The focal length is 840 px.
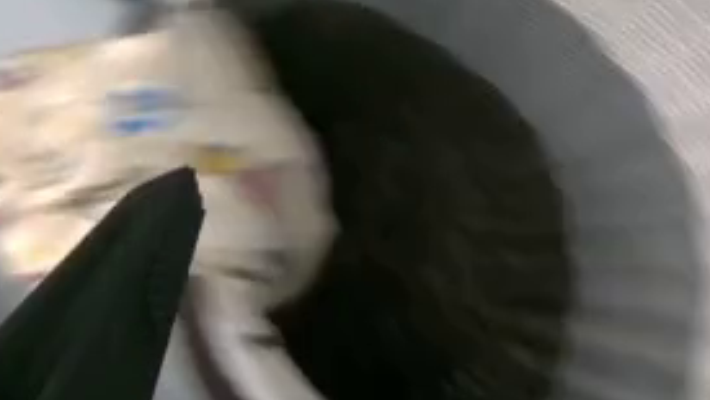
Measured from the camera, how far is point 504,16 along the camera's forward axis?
1.906ft

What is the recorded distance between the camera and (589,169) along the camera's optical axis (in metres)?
0.64

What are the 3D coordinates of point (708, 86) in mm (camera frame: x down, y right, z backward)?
(-69, 214, -486)

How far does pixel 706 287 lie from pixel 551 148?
7.24 inches

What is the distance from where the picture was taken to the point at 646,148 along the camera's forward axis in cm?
57.0

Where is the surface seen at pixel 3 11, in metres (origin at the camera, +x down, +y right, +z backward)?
(-0.159, -0.293, -0.747)

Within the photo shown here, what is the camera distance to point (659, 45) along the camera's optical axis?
495mm

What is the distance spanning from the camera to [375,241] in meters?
0.81

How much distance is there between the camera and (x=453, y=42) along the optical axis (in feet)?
2.13

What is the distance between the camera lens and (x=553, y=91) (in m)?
0.62

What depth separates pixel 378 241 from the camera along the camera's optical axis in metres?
0.81

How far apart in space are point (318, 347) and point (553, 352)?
221 millimetres

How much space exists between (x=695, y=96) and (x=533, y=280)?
27.3cm

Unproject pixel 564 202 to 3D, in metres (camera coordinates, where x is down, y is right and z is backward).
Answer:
(0.002, 0.176, -0.686)

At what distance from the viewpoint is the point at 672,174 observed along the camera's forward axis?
559 mm
